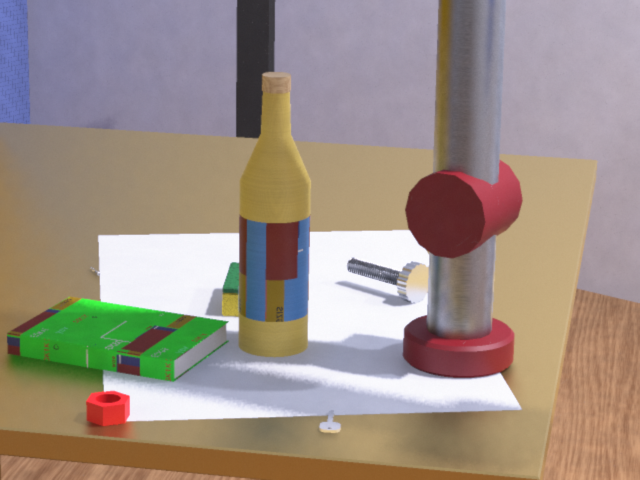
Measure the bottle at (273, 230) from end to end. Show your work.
Real span ≈ 30.5 cm
Edges: (273, 356), (275, 72)
Apparent span = √((275 − 273)² + (356 − 72)²) = 284 px
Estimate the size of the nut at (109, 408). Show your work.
Real span ≈ 4.2 cm
Edges: (86, 408), (129, 408)
Apparent span = 129 − 86 = 43 px
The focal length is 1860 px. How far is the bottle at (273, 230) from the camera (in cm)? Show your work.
Depth = focal length × real span ÷ apparent span = 1860 × 30.5 ÷ 284 = 199.8 cm
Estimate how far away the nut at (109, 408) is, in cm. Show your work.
Depth = focal length × real span ÷ apparent span = 1860 × 4.2 ÷ 43 = 181.7 cm
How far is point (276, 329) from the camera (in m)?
1.99
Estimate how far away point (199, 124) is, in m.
5.59
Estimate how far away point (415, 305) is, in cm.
217.8
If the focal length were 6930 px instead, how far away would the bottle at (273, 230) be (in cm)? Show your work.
Depth = focal length × real span ÷ apparent span = 6930 × 30.5 ÷ 284 = 744.2 cm
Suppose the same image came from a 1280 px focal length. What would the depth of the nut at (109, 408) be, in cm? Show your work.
Depth = focal length × real span ÷ apparent span = 1280 × 4.2 ÷ 43 = 125.0 cm
